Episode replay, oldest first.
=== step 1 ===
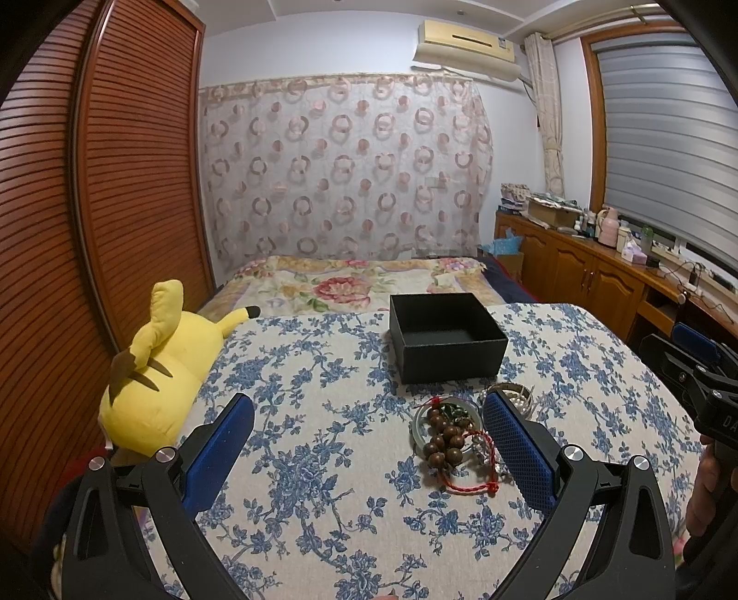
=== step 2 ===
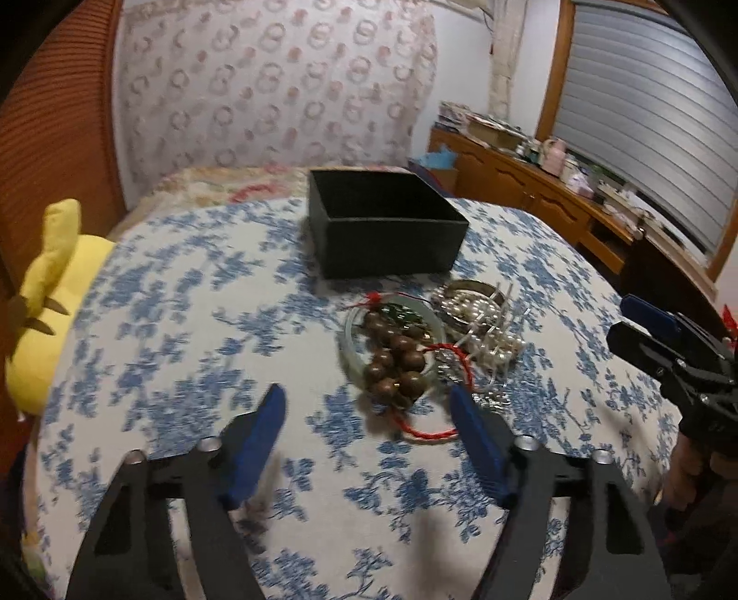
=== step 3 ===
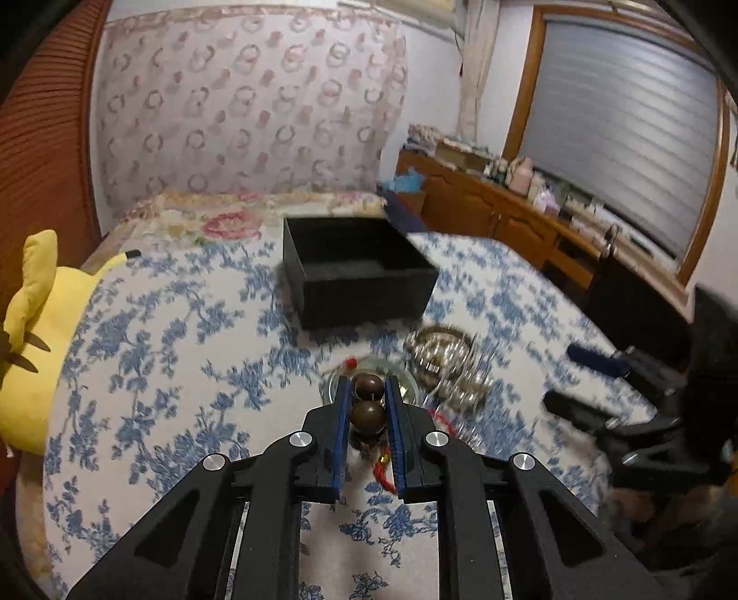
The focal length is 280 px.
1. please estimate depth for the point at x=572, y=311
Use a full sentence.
The distance from the camera to the point at x=572, y=311 is 15.0 in.
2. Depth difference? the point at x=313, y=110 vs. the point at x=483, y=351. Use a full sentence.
Relative to the camera, the point at x=313, y=110 is deeper than the point at x=483, y=351 by 53.5 in.
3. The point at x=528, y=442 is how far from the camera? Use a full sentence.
The point at x=528, y=442 has a depth from the camera of 7.7 in.
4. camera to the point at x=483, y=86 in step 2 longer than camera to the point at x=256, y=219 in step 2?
Yes
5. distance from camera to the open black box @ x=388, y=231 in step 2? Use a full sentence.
The image puts the open black box @ x=388, y=231 in step 2 at a depth of 8.5 in.
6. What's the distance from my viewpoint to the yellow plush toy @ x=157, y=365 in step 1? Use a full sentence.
The camera is separated from the yellow plush toy @ x=157, y=365 in step 1 by 18.6 in.
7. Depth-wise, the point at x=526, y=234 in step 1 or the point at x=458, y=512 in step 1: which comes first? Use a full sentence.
The nearer to the camera, of the point at x=526, y=234 in step 1 and the point at x=458, y=512 in step 1, is the point at x=458, y=512 in step 1.
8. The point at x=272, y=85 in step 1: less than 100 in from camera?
Yes
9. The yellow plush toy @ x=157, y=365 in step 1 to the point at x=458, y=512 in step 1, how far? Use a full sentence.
The distance separating the yellow plush toy @ x=157, y=365 in step 1 and the point at x=458, y=512 in step 1 is roughly 23.5 in.
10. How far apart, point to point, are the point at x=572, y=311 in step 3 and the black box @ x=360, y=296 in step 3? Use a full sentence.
A straight line from the point at x=572, y=311 in step 3 to the black box @ x=360, y=296 in step 3 would be 14.5 in long.
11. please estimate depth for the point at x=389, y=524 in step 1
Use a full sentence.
The point at x=389, y=524 in step 1 is at a depth of 7.2 in.
